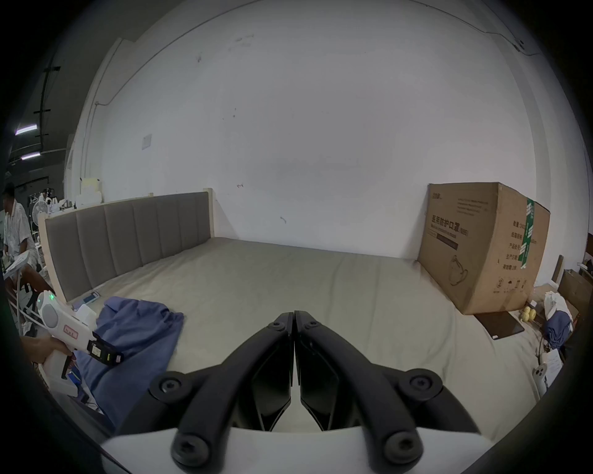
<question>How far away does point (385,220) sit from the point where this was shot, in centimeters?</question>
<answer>99.2 centimeters</answer>
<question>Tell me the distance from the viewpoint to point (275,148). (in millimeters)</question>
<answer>1043 millimeters</answer>
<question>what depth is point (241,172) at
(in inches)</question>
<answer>44.8 inches</answer>
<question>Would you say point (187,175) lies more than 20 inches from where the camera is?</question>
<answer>yes</answer>
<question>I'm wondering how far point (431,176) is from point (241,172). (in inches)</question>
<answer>49.8 inches</answer>
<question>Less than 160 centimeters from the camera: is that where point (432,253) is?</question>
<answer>yes</answer>
